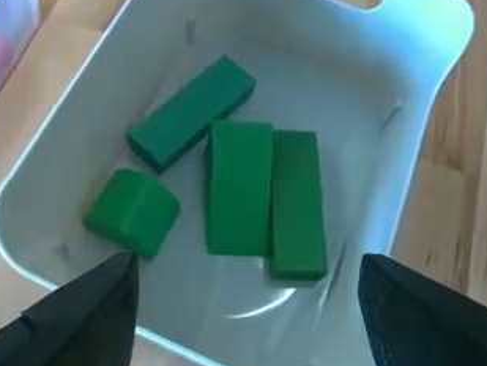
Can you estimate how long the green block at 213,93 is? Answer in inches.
2.9 inches
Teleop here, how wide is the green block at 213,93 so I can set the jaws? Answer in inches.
1.1 inches
